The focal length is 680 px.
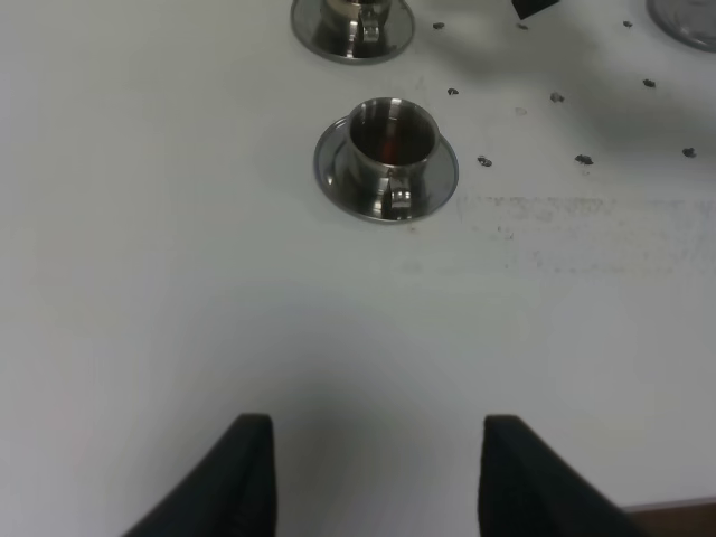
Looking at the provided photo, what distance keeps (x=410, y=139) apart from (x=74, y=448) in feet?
0.843

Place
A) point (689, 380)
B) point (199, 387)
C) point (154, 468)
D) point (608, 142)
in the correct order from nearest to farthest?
point (154, 468)
point (199, 387)
point (689, 380)
point (608, 142)

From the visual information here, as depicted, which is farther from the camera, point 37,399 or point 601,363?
point 601,363

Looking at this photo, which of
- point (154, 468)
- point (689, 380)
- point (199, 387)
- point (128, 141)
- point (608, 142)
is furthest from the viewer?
point (608, 142)

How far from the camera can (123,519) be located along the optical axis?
32.1cm

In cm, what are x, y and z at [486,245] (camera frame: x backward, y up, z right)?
(-42.5, 1.7, 7.6)

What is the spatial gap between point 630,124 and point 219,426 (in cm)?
35.7

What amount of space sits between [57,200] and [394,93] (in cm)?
23.7

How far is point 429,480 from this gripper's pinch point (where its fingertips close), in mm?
235

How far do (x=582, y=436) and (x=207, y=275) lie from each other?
0.226 m

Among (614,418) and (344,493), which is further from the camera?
(614,418)

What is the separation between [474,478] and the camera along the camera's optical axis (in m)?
0.347

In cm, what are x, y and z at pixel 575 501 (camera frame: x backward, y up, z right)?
(-9.1, -3.0, 2.8)

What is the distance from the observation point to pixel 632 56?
53.7 centimetres

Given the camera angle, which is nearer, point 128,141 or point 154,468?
point 154,468

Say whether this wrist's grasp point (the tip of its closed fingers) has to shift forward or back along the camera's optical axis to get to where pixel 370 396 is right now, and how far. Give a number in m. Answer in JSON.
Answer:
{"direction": "forward", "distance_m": 0.241}

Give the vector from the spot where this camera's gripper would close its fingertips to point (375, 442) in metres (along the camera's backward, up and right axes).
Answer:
(-0.228, -0.058, 0.002)

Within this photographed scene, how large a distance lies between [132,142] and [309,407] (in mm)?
215

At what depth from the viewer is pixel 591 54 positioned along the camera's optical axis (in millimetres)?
534

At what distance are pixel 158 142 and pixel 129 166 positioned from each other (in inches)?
1.02

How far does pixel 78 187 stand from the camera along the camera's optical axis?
0.419 m

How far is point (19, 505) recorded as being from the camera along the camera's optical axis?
0.319m

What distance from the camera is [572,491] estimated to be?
0.094 meters

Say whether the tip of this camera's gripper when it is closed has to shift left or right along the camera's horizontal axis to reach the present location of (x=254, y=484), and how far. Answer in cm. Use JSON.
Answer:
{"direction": "left", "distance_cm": 2.0}

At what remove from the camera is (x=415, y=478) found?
1.128ft

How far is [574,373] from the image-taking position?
384mm

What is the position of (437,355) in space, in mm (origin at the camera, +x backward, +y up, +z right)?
(-382, -46, 42)
